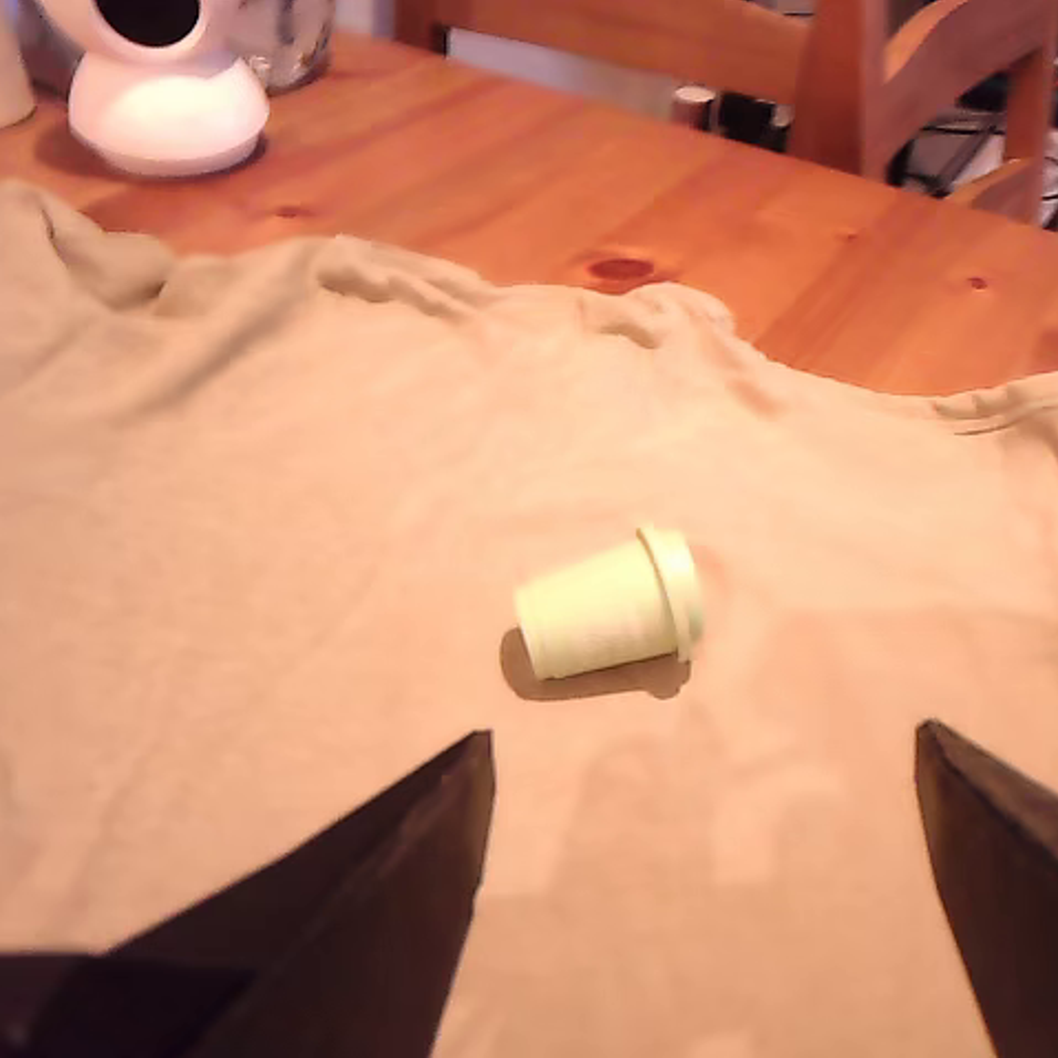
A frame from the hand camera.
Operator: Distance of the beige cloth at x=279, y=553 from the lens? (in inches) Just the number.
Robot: 10.7
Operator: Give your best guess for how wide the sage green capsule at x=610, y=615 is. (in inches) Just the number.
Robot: 1.1
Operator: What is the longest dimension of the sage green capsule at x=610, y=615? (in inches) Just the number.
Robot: 1.8
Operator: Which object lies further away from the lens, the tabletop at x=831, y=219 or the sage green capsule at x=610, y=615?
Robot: tabletop
